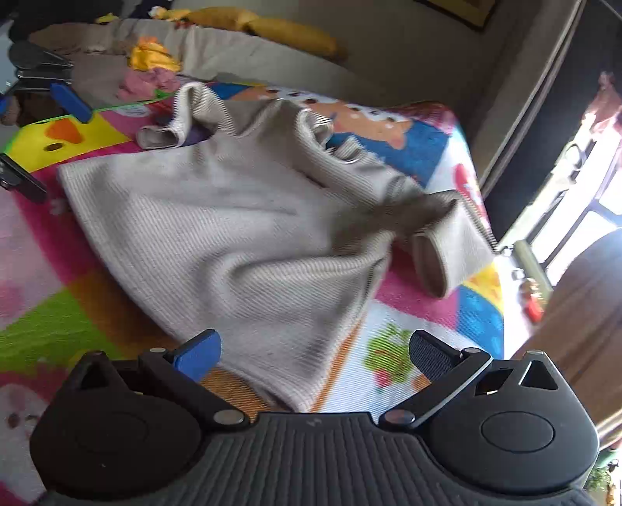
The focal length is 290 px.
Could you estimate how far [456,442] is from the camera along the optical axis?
0.045 metres

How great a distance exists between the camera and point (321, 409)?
0.172 metres

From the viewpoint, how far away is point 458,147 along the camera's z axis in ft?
1.413

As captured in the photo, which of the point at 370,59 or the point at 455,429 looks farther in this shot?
the point at 370,59

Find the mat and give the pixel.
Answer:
(46,312)

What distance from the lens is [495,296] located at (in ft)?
1.150

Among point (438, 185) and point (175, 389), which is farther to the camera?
point (438, 185)

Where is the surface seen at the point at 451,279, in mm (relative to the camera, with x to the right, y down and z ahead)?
(152, 16, 293)

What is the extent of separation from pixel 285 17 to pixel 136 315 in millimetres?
1274

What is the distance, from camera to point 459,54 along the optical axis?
855mm

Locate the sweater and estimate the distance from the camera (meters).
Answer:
[233, 233], 0.225 meters

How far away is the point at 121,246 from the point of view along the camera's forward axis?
167mm

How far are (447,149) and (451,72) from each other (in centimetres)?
85.8

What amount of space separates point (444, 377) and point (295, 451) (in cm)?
5.0

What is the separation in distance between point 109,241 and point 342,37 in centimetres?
124.0

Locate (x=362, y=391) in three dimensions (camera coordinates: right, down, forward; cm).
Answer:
(3.6, 9.2, 19.4)

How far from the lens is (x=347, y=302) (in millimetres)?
231

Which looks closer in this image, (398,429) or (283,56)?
(398,429)

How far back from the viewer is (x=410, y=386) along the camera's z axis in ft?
0.677

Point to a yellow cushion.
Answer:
(271, 29)
